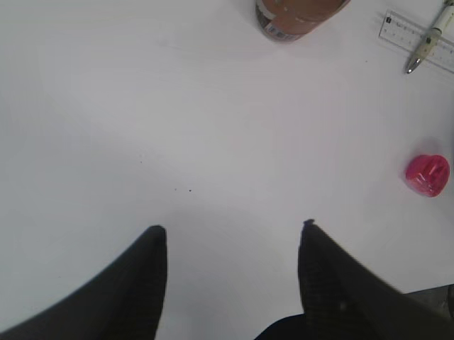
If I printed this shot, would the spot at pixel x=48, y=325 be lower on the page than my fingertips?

Yes.

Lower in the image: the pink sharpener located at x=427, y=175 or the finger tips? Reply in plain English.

In the image, the finger tips appear lower than the pink sharpener located at x=427, y=175.

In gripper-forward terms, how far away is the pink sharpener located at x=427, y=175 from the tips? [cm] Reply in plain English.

The pink sharpener located at x=427, y=175: 22 cm.

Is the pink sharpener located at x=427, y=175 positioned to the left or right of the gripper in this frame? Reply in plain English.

The pink sharpener located at x=427, y=175? right.

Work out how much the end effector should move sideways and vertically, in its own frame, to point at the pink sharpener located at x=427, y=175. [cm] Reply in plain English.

Move the gripper 19 cm to the right and 7 cm down.

